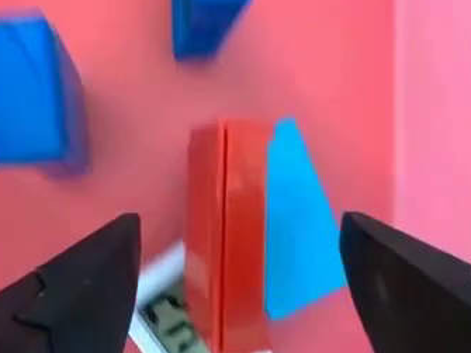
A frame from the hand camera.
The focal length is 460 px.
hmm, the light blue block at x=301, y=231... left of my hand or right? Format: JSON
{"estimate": "right"}

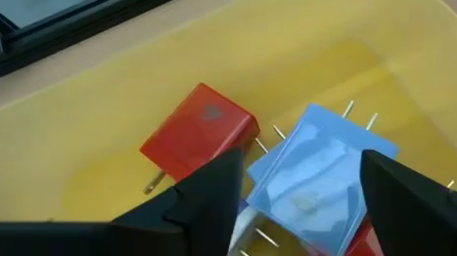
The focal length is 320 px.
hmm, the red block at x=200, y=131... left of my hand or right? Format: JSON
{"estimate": "left"}

